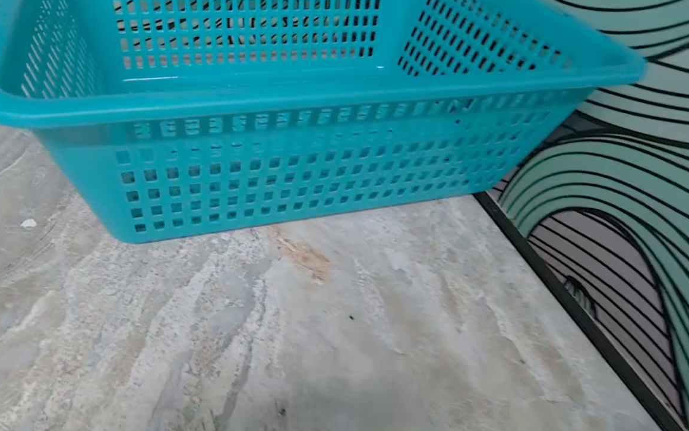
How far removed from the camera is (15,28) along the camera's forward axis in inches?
6.87

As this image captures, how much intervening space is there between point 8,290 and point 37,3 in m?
0.157

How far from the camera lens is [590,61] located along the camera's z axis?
29.0cm

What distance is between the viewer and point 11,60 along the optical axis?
158mm

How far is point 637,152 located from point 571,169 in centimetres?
4.8

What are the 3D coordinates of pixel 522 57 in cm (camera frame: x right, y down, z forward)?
(12.6, -10.6, 33.3)

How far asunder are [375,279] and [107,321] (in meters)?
0.156

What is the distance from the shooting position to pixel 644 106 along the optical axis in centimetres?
30.6

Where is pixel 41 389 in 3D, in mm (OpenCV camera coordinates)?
(-139, 75, 158)

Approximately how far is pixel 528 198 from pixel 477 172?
0.115 metres

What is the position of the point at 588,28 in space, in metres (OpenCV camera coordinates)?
(0.151, -0.110, 0.298)

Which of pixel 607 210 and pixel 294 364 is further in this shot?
pixel 607 210

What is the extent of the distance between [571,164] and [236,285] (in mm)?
279

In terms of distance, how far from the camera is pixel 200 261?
0.231 metres

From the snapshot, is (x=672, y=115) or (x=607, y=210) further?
(x=607, y=210)

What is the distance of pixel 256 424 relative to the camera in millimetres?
174

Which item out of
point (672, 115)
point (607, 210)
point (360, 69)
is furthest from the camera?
point (360, 69)

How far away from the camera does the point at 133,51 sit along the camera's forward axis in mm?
344

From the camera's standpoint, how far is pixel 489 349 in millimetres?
237

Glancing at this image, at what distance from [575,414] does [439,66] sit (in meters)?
0.285

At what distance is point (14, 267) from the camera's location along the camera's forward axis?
197mm

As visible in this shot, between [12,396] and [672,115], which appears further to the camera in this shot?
[672,115]

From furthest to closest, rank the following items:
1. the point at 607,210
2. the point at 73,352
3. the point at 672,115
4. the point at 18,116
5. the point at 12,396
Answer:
the point at 607,210, the point at 672,115, the point at 73,352, the point at 12,396, the point at 18,116
